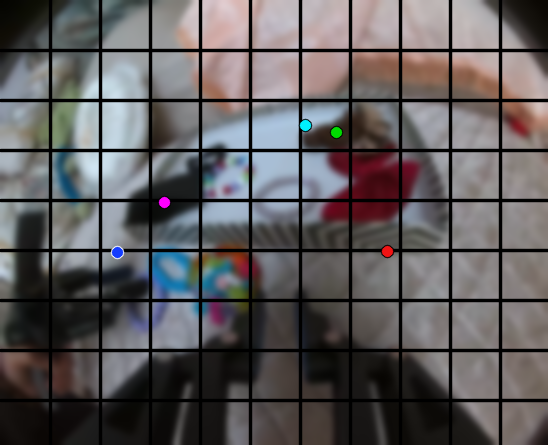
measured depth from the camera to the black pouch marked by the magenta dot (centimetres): 21
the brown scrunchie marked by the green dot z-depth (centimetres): 19
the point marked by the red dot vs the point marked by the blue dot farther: point marked by the blue dot
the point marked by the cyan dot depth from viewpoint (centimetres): 26
